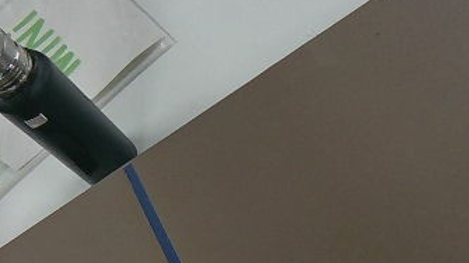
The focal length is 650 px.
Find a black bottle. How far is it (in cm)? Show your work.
Position in the image: (27, 88)
Edge pixels: (21, 128), (70, 80)
Span in pixels = √((70 - 21)² + (128 - 80)²) = 69 px
Actual span ≈ 6.7 cm
Distance from the camera = focal length · actual span / span in pixels = 650 · 6.7 / 69 = 63.1 cm
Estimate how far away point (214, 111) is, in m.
0.627
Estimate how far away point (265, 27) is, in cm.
78.9
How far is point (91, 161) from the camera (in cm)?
68.8
